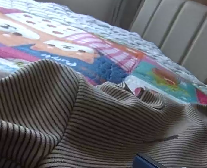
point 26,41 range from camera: 42.8 cm
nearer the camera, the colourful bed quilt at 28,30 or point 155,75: the colourful bed quilt at 28,30
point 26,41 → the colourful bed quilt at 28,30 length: 8.9 cm
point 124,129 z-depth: 21.1 cm
